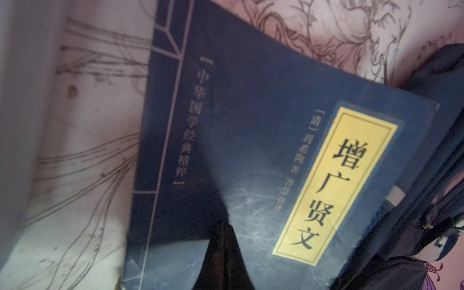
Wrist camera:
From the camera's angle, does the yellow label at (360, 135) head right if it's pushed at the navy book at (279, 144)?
No
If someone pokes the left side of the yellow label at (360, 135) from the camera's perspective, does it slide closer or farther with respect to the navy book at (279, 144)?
Farther
